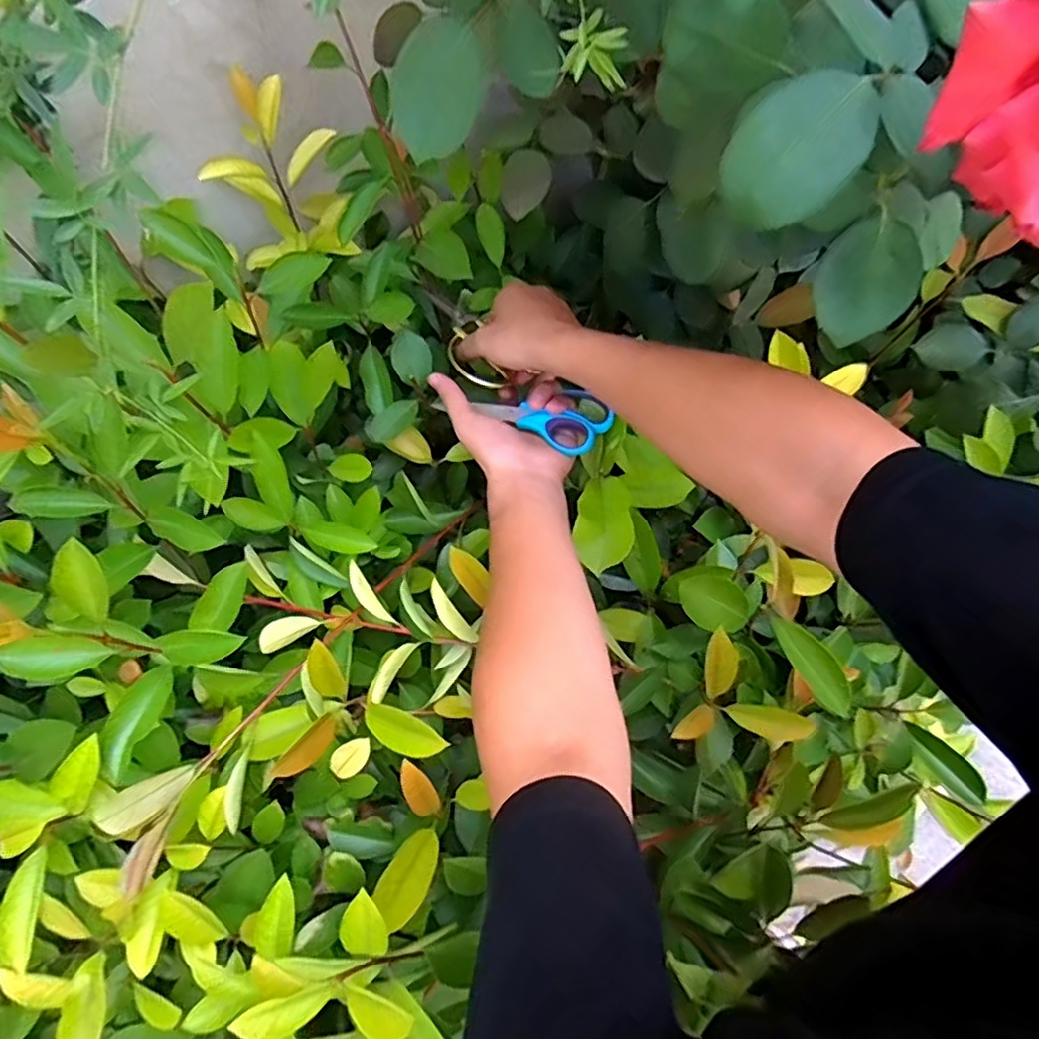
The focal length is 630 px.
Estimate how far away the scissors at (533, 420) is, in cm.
55.9
